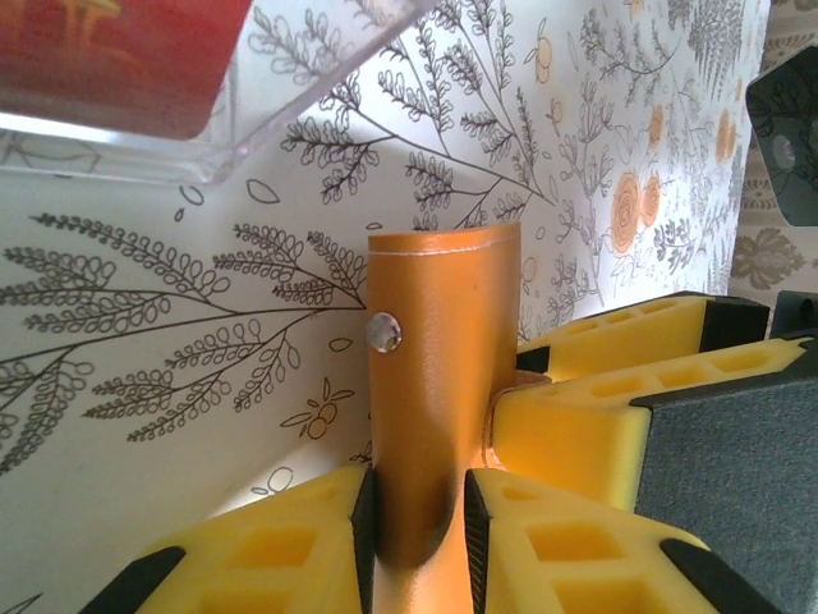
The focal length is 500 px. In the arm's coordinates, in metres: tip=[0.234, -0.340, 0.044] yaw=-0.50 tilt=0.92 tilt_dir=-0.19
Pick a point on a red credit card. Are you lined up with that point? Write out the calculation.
Red credit card: pixel (137, 67)
Going straight down, the gripper lands at: (422, 490)
Error right in the picture ≈ -0.039 m
Error up in the picture ≈ 0.069 m
Picture right, in the arm's axes = (cos(yaw), sin(yaw)) = (cos(-0.50), sin(-0.50)) = (0.878, -0.479)
Picture up, in the arm's axes = (-sin(yaw), cos(yaw)) = (0.479, 0.878)
Move = error right * picture right + error up * picture up = -0.039 * (0.878, -0.479) + 0.069 * (0.479, 0.878) = (-0.001, 0.079) m
Goal = tip + move = (0.234, -0.340) + (-0.001, 0.079) = (0.233, -0.261) m
Distance to move = sqrt((-0.001)^2 + 0.079^2) = 0.079 m
Lined up (within 0.02 m)? 0.079 >= 0.02, so no
